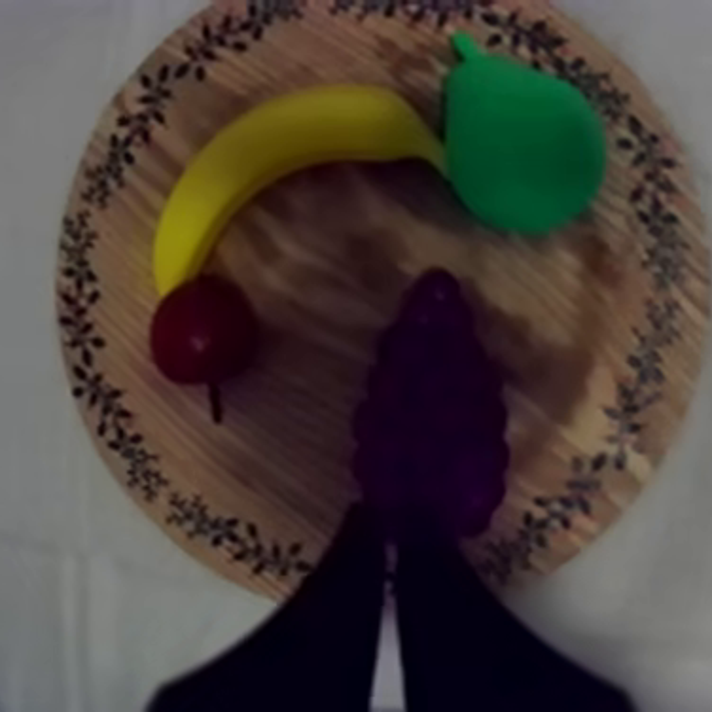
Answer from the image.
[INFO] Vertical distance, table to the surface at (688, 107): 0.0 cm.
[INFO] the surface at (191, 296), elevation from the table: 3.9 cm.
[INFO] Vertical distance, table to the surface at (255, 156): 3.7 cm.
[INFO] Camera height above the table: 32.8 cm.
